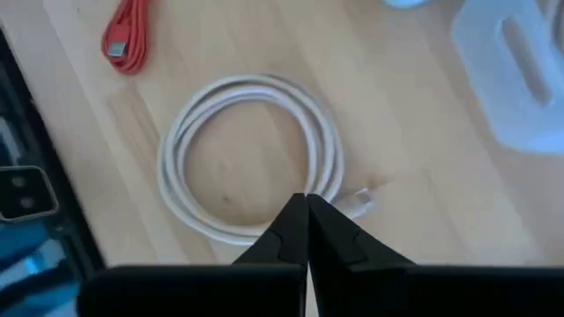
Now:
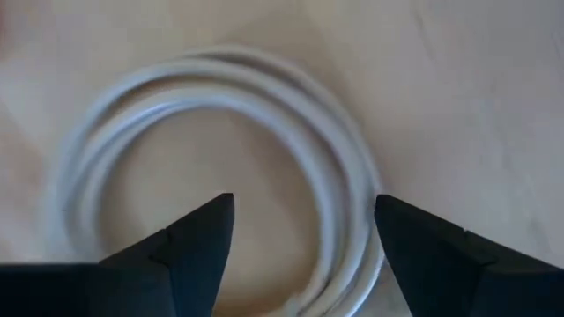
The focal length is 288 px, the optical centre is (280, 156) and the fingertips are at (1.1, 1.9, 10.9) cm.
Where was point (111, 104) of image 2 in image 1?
[208, 92]
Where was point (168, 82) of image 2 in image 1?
[240, 84]
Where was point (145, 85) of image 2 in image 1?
[228, 84]
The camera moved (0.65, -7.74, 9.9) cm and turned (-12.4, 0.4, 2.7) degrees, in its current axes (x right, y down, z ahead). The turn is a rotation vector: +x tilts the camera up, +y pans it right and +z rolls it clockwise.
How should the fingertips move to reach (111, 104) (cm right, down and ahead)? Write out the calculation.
Same point in image 1: (208, 92)
Lens distortion: small
Corrected for the turn = (208, 92) rotated by (12.4, -0.4, -2.7) degrees = (196, 26)
Shift in x = 196 - 111 = 85 px
Pixels from centre = 196 - 280 = -84 px
Depth = (focal length * move right - pixels from centre * move ahead) / shift = (288 * 0.65 - (-84) * 9.9) / 85 = (187.2 - (-831.6)) / 85 = 1018.8 / 85 = 12.0 cm
Right of the camera = (x - centre x) * depth / focal length = (111 - 280) * 12.0 / 288 = -7.0 cm
Down from the camera = (y - centre y) * depth / focal length = (104 - 156) * 12.0 / 288 = -2.2 cm
Offset = (right, down, depth) - fingertips = (-7.0, -2.2, 12.0) - (1.1, 1.9, 10.9) = (-8.1, -4.1, 1.1) cm
Between the fingers? no
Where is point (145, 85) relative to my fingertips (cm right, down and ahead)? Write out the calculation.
Same point in image 1: (228, 84)
Lens distortion: small
Corrected for the turn = (228, 84) rotated by (12.4, -0.4, -2.7) degrees = (216, 16)
Shift in x = 216 - 145 = 71 px
Pixels from centre = 216 - 280 = -64 px
Depth = (focal length * move right - pixels from centre * move ahead) / shift = (288 * 0.65 - (-64) * 9.9) / 71 = (187.2 - (-633.6)) / 71 = 820.8 / 71 = 11.6 cm
Right of the camera = (x - centre x) * depth / focal length = (145 - 280) * 11.6 / 288 = -5.4 cm
Down from the camera = (y - centre y) * depth / focal length = (85 - 156) * 11.6 / 288 = -2.9 cm
Offset = (right, down, depth) - fingertips = (-5.4, -2.9, 11.6) - (1.1, 1.9, 10.9) = (-6.5, -4.8, 0.7) cm
Between the fingers? no
